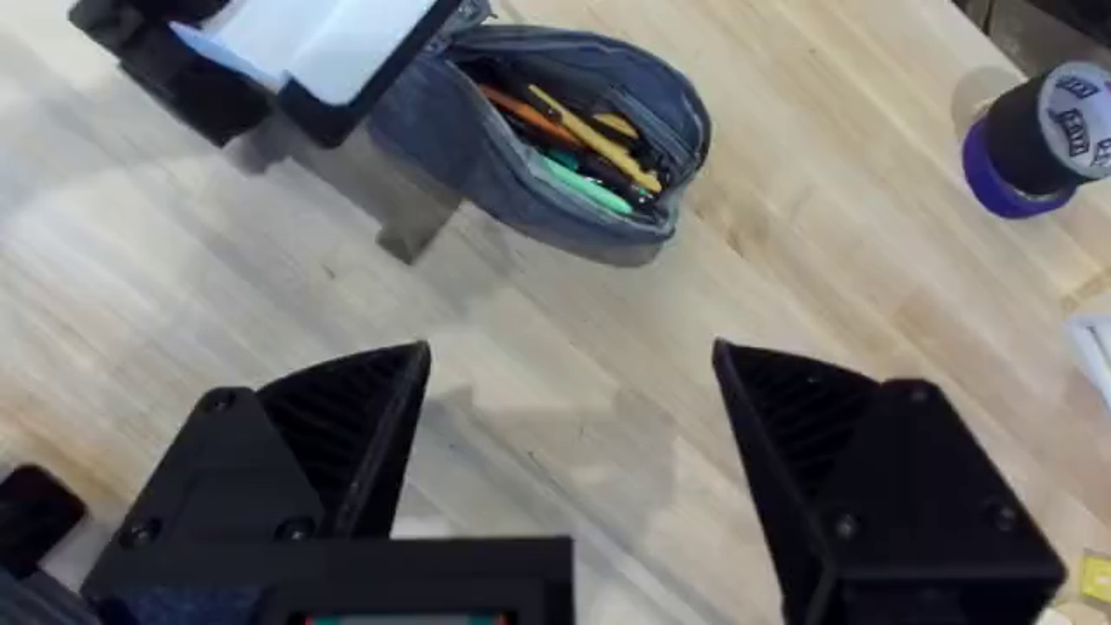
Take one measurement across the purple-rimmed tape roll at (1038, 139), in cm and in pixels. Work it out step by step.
Real size ≈ 9.4 cm
Edges: (1019, 88), (1072, 193)
Size in the image = √((1072 - 1019)² + (193 - 88)²) = 118 px
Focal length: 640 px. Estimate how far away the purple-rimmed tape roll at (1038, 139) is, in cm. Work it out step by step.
Depth = focal length × real size / size in the image = 640 × 9.4 / 118 = 51.0 cm
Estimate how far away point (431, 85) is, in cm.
38.1
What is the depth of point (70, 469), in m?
0.384
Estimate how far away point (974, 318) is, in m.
0.529
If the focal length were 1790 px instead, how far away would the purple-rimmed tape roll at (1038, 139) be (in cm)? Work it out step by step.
Depth = focal length × real size / size in the image = 1790 × 9.4 / 118 = 142.6 cm
